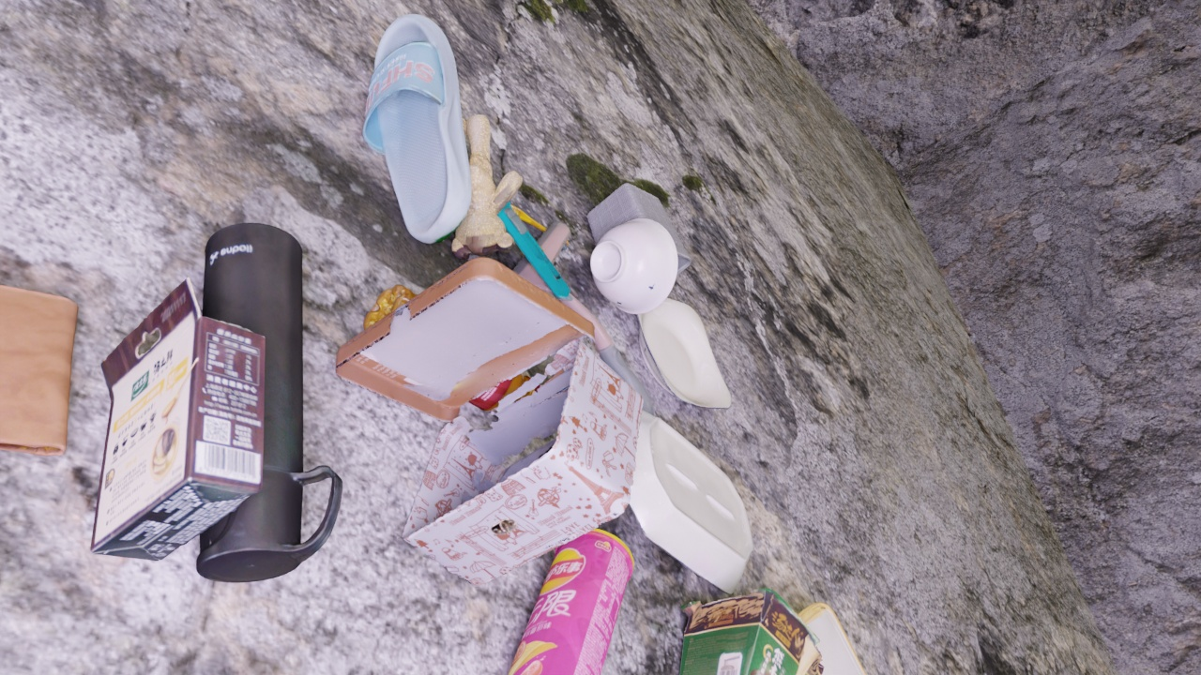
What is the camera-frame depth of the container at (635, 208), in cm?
113.4
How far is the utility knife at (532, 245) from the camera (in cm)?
93.2
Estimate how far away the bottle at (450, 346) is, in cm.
76.6
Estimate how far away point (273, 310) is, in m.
0.548
